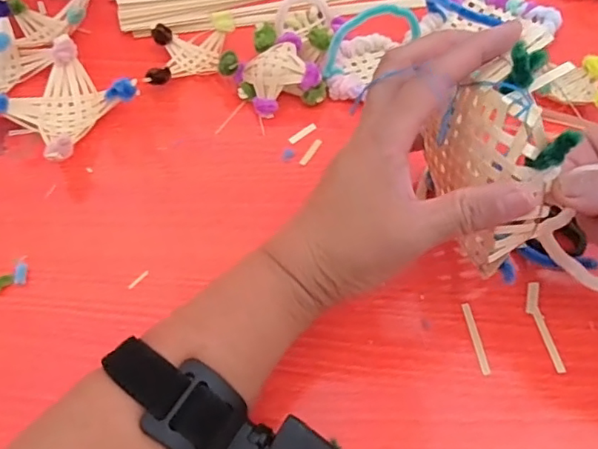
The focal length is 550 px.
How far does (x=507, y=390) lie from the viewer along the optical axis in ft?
0.964

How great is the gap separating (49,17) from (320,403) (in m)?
0.405

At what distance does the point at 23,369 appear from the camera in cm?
30.6

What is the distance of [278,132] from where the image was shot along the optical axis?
399 mm

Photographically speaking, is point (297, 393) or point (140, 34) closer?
point (297, 393)

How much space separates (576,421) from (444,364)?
67 mm

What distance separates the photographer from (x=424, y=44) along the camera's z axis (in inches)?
11.10

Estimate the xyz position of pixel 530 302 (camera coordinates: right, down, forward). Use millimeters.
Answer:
(131, 44, 320)

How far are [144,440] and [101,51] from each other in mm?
344

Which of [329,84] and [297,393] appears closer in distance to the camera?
[297,393]

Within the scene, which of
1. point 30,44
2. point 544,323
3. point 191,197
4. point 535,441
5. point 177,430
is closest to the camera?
point 177,430

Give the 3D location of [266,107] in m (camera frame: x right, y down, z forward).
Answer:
(-0.024, -0.085, 0.401)

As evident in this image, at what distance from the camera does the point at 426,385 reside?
0.977 ft

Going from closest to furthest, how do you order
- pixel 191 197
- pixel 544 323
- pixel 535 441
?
pixel 535 441 → pixel 544 323 → pixel 191 197

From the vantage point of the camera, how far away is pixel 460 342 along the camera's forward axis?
310 mm

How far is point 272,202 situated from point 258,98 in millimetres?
88

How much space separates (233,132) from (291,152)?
0.048m

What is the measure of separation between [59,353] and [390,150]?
215 mm

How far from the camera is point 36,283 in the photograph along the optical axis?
0.337 m

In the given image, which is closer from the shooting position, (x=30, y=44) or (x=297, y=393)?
(x=297, y=393)

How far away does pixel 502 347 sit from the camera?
30.9 centimetres

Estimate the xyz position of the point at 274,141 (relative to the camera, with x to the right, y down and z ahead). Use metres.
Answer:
(-0.018, -0.060, 0.394)

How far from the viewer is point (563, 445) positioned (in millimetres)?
277
